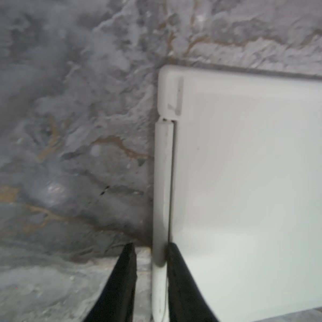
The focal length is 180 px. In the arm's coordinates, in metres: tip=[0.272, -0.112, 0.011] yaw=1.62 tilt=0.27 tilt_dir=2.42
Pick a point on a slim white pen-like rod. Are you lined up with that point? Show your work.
Slim white pen-like rod: at (162, 181)
Where the gripper would land: (150, 250)
Gap right in the image ≈ 0.006 m
Gap up in the image ≈ 0.038 m
Image right, in the arm's axes = (cos(yaw), sin(yaw)) = (cos(1.62), sin(1.62)) = (-0.049, 0.999)
Image up, in the arm's axes = (-sin(yaw), cos(yaw)) = (-0.999, -0.049)
Move = gap right × image right + gap up × image up = 0.006 × (-0.049, 0.999) + 0.038 × (-0.999, -0.049) = (-0.038, 0.004) m
New position = tip + move = (0.272, -0.112) + (-0.038, 0.004) = (0.234, -0.108) m
Length of the move = √((-0.038)² + 0.004²) = 0.038 m
Lined up (within 0.02 m)? 0.038 ≥ 0.02, so no
